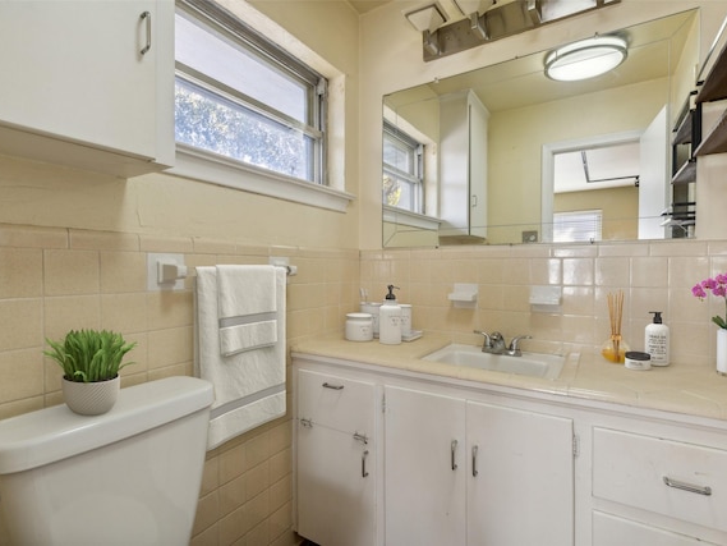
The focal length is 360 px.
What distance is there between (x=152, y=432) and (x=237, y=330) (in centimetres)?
39

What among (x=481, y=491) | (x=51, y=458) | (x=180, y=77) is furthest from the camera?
(x=180, y=77)

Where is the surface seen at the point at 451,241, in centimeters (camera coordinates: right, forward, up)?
(44, 175, 16)

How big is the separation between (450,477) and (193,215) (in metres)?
1.22

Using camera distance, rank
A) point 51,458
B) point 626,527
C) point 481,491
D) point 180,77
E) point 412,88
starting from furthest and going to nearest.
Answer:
point 412,88, point 180,77, point 481,491, point 626,527, point 51,458

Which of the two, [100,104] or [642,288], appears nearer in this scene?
[100,104]

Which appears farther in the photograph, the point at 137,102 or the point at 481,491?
the point at 481,491

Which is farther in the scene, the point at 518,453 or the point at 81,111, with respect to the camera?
the point at 518,453

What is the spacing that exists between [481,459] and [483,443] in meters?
0.05

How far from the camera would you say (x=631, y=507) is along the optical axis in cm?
89

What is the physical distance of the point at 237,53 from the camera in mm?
1517

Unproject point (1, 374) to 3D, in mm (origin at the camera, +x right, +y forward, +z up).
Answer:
(-820, 850, -229)

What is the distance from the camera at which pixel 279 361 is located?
1.37 meters

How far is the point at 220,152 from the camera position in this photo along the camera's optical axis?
4.58 ft

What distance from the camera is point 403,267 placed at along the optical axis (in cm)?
186

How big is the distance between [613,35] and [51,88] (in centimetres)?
182

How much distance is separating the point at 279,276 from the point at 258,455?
0.70 meters

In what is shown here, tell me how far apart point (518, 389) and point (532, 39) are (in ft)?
4.83

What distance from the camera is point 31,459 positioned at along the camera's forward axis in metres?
0.70

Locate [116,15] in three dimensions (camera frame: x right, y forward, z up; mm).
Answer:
(-527, 790, 551)

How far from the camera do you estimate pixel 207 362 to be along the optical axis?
1.15m

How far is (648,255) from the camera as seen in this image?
4.24 ft

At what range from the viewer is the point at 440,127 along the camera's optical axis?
181cm
